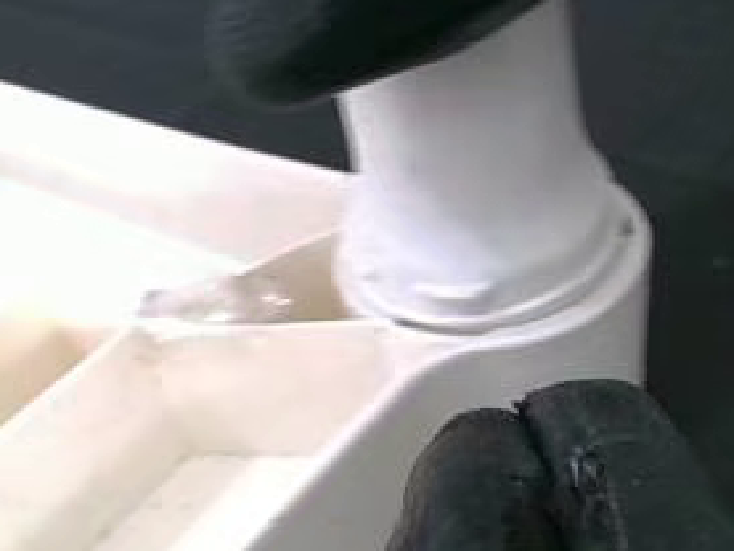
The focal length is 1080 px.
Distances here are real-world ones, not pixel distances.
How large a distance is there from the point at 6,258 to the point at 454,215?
13.6cm

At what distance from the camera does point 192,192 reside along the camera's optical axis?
251mm

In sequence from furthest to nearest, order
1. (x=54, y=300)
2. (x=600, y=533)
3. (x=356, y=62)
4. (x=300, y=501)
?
(x=54, y=300) > (x=300, y=501) > (x=356, y=62) > (x=600, y=533)

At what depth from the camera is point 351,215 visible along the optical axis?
0.639 ft

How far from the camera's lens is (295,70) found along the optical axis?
11.8 centimetres

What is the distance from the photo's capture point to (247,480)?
0.669 ft

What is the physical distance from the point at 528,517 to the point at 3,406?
15.6 cm

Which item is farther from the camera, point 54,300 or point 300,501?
point 54,300

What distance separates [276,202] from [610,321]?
8.3 cm

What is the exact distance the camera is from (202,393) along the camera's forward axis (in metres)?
0.201

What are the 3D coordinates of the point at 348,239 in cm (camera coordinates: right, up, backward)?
(-0.3, 0.6, -19.6)

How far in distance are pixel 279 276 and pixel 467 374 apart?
4.4cm

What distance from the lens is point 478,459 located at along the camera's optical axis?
0.079 meters

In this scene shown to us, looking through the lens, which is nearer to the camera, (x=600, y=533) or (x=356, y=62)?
(x=600, y=533)

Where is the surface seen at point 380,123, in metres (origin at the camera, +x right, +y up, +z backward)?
(0.002, 0.023, -0.171)

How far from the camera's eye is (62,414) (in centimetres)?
19.0

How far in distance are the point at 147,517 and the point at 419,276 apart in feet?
0.225

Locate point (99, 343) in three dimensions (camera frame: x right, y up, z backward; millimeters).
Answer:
(-51, -13, -213)

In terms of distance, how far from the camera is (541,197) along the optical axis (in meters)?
0.175

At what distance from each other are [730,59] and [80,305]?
19.7cm

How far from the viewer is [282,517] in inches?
6.25

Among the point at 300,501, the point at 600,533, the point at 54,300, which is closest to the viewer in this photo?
the point at 600,533
